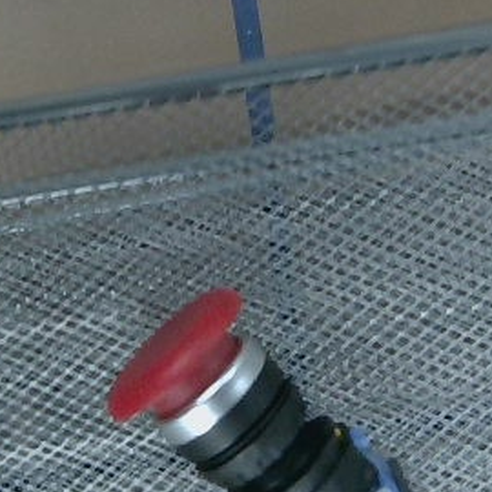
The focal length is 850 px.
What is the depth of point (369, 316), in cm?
32.5
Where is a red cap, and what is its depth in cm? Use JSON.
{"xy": [184, 358], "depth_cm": 22.3}
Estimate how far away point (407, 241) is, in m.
0.325
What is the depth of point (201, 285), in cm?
32.9
